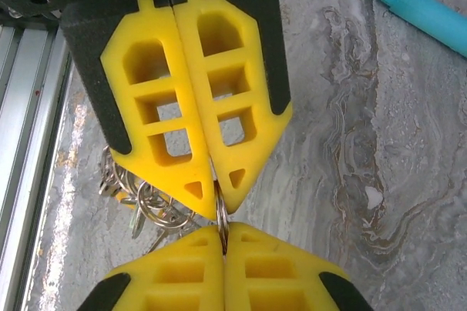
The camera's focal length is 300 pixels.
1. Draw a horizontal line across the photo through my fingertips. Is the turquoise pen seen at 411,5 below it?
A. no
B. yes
A.
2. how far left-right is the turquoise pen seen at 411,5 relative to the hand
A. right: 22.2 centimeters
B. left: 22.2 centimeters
A.
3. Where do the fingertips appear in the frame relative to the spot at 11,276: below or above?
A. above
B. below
A.
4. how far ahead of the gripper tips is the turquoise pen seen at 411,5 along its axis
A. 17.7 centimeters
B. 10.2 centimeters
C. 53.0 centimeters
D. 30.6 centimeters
D.
